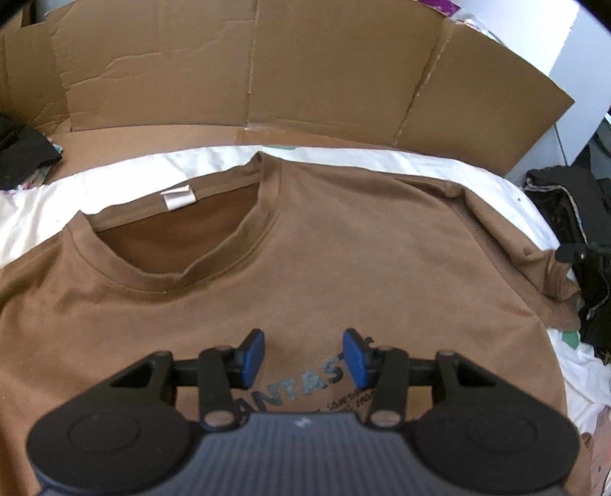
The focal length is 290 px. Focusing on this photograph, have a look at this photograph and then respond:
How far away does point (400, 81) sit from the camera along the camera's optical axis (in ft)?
0.950

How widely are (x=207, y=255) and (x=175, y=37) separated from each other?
0.283 m

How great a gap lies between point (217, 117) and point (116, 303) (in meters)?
0.284

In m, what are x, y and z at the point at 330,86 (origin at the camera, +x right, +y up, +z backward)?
(0.030, 0.225, -0.307)

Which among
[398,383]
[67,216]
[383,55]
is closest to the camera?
[398,383]

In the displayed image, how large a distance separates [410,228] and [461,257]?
0.203ft

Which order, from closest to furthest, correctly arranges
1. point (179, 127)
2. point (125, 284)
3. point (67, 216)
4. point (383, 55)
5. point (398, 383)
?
point (398, 383) → point (125, 284) → point (67, 216) → point (383, 55) → point (179, 127)

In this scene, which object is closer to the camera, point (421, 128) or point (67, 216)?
point (67, 216)

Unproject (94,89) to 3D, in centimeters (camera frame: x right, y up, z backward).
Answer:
(-30.0, 24.9, -25.7)

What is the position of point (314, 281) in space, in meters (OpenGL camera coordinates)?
(0.006, -0.013, -0.211)

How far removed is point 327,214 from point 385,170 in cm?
13.0

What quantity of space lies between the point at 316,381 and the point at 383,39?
35.6 centimetres

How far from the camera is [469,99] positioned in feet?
0.938

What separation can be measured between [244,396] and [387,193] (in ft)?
0.759

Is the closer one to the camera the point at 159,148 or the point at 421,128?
the point at 159,148

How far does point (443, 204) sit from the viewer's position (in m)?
0.293

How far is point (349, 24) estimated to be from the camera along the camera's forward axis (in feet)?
0.768

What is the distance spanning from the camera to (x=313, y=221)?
240mm

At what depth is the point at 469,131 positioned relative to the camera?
0.333 metres

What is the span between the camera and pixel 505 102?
271 mm

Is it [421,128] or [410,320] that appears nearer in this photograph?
[410,320]

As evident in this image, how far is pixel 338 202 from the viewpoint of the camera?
0.258 m

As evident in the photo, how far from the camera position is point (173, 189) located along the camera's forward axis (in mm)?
228
